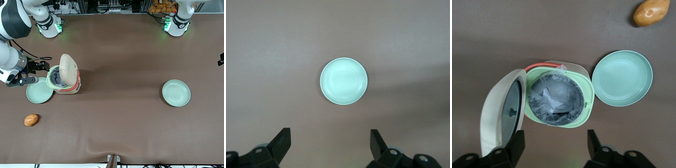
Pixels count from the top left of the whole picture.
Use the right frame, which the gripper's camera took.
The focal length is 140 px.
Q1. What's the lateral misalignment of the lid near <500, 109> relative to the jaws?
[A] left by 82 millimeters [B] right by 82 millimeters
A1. A

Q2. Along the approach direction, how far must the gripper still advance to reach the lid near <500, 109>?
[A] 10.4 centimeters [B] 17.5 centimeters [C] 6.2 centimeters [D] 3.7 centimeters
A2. D

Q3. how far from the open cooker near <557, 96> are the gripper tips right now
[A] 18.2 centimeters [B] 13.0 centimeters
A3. A

